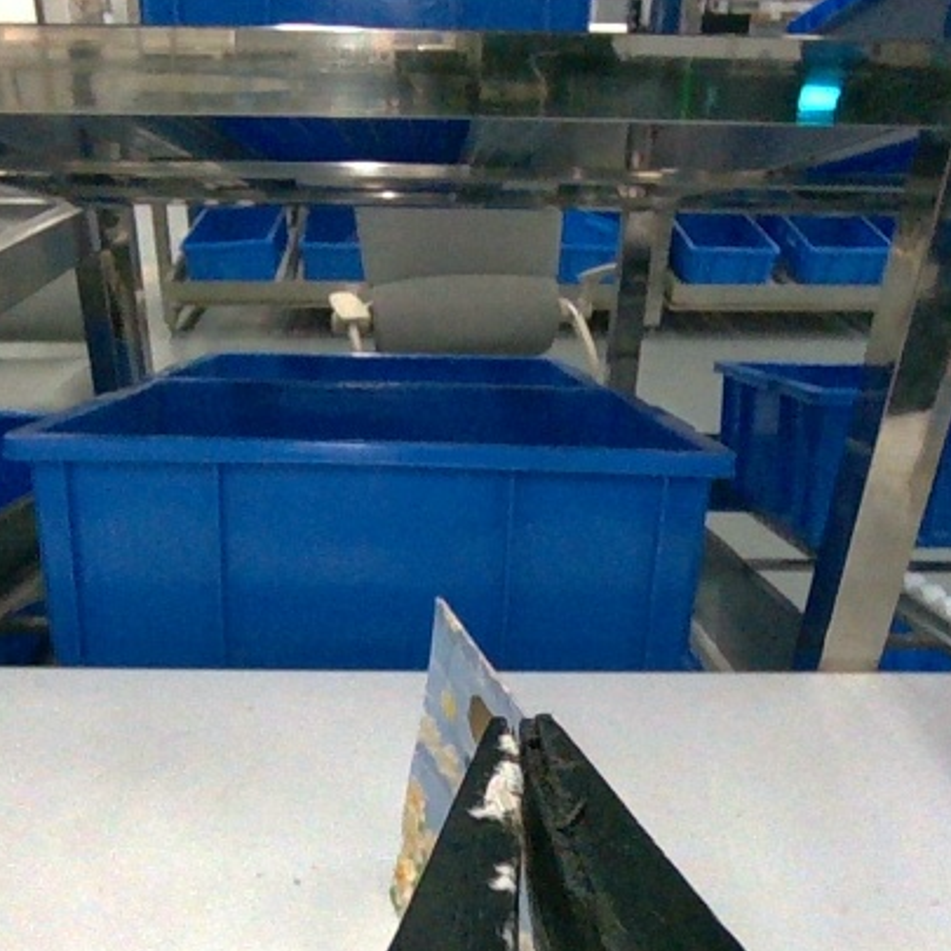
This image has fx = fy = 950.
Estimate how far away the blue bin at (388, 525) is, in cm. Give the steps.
True size ≈ 43.4 cm
Opposite edges: (39, 521), (704, 530)
Apparent size = sqrt((704 - 39)^2 + (530 - 521)^2) = 665 px
Depth = focal length * true size / apparent size = 950 * 43.4 / 665 = 62.0 cm
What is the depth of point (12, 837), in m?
0.454
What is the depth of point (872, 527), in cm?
53.9
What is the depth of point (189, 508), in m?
0.609
